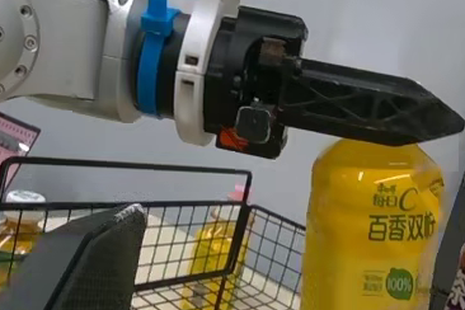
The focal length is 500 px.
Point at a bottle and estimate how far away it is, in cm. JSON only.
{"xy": [375, 200], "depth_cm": 19.5}
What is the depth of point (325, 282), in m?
0.213
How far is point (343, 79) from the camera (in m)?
0.201
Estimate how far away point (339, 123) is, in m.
0.205
